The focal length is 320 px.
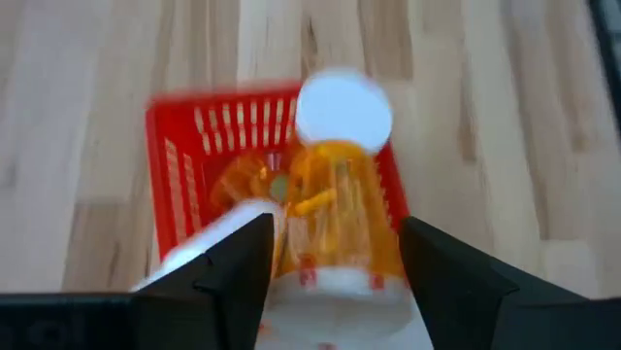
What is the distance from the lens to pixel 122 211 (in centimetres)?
18.4

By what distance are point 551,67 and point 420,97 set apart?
5.28 inches

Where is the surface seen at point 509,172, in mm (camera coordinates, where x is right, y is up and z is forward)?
(151, 4, 239)

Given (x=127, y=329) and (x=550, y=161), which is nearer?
(x=127, y=329)

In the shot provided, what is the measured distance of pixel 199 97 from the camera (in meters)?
0.15

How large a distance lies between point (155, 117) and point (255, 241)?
90mm

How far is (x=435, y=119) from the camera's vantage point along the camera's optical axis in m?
0.24

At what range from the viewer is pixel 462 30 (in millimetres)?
263

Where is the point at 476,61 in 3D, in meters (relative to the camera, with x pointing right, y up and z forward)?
(0.136, 0.096, 0.258)

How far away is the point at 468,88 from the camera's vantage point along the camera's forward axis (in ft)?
0.82

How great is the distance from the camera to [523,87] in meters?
0.26

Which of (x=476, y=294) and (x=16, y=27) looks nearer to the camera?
(x=476, y=294)

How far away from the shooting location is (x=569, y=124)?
260mm

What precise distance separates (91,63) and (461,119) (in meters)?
0.26

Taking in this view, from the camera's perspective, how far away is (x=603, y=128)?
0.27 metres

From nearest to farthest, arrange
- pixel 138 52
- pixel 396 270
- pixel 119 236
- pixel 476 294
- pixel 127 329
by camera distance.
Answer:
1. pixel 127 329
2. pixel 476 294
3. pixel 396 270
4. pixel 119 236
5. pixel 138 52

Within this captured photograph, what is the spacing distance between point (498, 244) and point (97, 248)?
25.9cm

